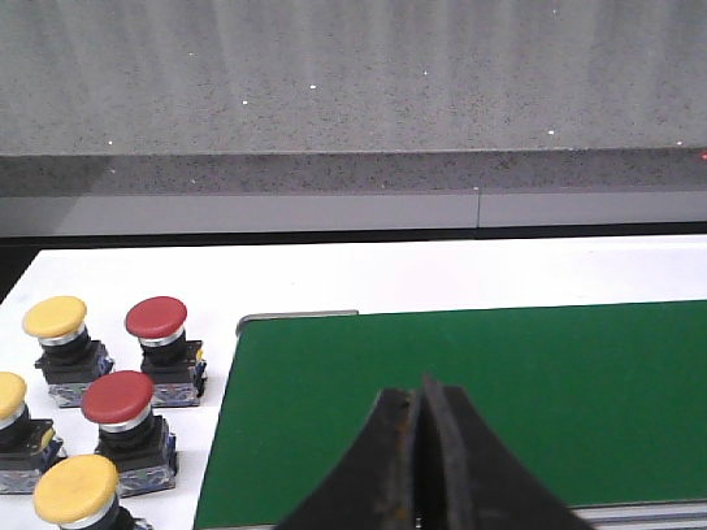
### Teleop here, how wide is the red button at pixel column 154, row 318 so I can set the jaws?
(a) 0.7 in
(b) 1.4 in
(b) 1.4 in

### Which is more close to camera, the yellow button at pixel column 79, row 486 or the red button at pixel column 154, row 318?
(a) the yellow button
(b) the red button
(a) the yellow button

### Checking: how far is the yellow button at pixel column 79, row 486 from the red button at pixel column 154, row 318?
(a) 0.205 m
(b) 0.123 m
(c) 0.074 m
(b) 0.123 m

